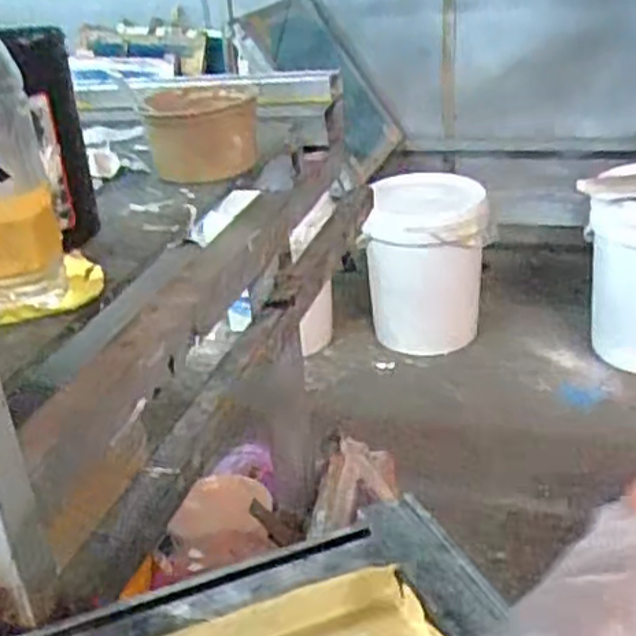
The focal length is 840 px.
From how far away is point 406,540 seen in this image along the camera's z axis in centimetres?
49.8

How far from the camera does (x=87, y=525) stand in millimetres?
532

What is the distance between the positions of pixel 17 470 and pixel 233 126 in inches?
16.63

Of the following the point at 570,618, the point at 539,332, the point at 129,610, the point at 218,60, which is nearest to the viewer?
the point at 570,618

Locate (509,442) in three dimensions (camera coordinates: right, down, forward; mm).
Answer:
(461, 300, 2051)

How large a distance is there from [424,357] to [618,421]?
492 mm

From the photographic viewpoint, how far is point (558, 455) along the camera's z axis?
6.741ft

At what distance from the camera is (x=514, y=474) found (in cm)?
201.2

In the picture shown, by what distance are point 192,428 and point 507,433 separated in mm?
1530

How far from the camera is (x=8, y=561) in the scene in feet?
1.38

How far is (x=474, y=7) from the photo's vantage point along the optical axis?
2.59m

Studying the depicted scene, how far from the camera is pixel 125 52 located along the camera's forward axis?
2.64 m

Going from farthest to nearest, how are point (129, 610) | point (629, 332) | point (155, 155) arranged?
point (629, 332)
point (155, 155)
point (129, 610)

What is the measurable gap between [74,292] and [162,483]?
145 mm

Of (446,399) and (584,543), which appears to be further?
(446,399)

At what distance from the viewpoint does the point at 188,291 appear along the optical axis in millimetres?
683

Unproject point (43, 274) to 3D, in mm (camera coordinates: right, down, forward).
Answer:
(-180, -28, 547)

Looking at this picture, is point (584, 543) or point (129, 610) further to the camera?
point (129, 610)

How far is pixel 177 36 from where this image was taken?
9.037ft

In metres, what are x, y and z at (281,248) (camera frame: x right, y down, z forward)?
(-0.039, -0.075, 0.910)

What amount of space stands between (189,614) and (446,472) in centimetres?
161.7

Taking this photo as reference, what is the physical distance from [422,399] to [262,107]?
1.25m

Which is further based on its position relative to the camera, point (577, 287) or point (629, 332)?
point (577, 287)
